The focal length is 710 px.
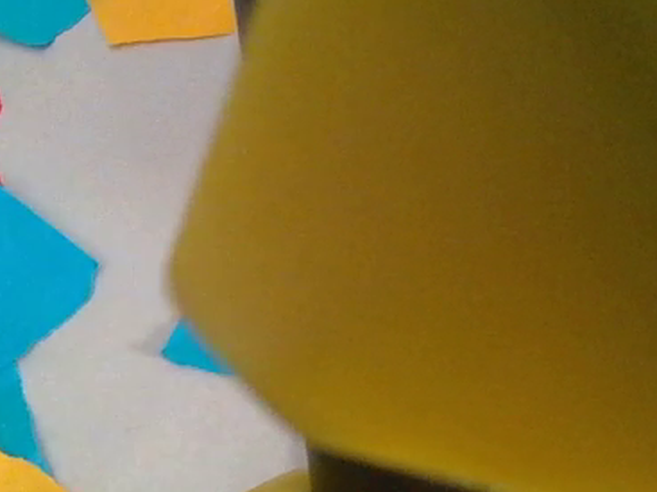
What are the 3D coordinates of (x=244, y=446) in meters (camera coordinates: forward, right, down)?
(0.210, -0.024, 0.059)

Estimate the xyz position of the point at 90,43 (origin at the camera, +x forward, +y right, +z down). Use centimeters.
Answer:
(26.2, -8.5, -7.2)

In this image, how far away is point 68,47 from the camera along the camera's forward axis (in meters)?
0.26

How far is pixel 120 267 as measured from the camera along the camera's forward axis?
23.0cm

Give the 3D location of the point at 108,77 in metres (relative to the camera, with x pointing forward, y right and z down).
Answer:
(0.257, -0.077, -0.059)

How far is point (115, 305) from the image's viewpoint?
0.739 ft

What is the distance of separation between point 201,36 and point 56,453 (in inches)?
5.92

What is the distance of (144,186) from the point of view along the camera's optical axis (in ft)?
0.79

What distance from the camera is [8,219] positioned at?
0.760 ft

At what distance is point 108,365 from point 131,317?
0.053 feet

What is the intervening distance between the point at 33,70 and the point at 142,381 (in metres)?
0.12

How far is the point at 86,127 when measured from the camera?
0.25 metres

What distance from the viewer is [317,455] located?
7.5cm

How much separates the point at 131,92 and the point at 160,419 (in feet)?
0.38

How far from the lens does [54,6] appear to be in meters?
0.27

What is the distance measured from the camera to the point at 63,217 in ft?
0.78
